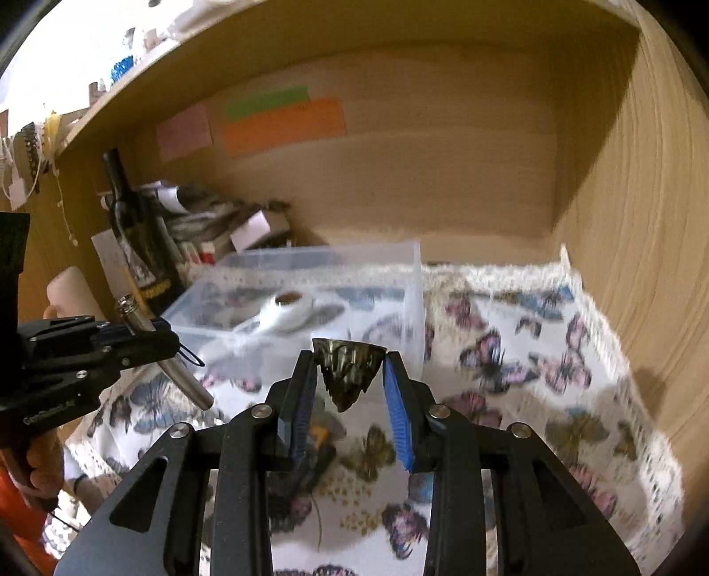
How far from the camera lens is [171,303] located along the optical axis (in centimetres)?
37.3

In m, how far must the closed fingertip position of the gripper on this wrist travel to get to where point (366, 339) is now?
0.160

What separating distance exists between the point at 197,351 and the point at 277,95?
368 millimetres

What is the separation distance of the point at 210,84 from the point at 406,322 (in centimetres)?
47.1

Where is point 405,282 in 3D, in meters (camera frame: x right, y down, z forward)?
(0.077, -0.016, 0.359)

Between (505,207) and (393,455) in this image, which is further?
(505,207)

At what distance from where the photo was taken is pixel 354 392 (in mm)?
112

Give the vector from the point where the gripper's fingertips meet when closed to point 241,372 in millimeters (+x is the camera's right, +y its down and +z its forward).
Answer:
(-102, 38, 112)

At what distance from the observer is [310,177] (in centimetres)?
39.4

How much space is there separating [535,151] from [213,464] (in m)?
0.454

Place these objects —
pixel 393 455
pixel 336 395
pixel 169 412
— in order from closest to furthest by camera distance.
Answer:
pixel 336 395
pixel 393 455
pixel 169 412

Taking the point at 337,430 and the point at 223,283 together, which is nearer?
the point at 337,430

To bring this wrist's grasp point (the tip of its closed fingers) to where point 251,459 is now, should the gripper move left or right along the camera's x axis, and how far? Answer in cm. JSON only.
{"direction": "left", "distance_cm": 2.5}

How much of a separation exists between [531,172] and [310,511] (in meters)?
0.465

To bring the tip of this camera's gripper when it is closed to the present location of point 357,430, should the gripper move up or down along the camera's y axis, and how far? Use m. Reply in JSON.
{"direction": "down", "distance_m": 0.073}

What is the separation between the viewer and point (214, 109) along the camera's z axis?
0.345 metres

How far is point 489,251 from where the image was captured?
0.390 meters

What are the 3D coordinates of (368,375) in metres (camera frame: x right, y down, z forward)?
(0.009, 0.033, 0.110)

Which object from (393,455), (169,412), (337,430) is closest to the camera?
(393,455)

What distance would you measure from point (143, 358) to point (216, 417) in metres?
0.130

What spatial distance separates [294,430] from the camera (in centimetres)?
7.1

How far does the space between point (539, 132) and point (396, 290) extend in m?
0.317

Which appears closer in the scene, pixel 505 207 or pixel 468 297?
pixel 468 297

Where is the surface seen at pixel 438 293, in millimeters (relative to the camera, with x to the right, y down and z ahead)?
(117, -2, 338)

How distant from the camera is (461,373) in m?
0.231

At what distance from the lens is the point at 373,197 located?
1.283 ft

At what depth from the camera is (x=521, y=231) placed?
1.165ft
